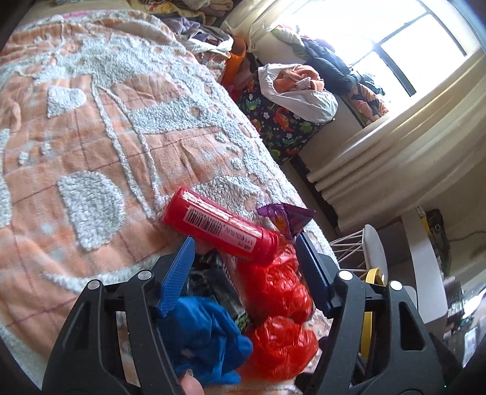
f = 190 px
### If the true camera distance of the red tube were mistakenly recorded as the distance of the blue glove, would the recorded value for the blue glove be too high or too low?
too high

### Would the blue glove need a longer hook than the red tube to pull it in to the camera?
no

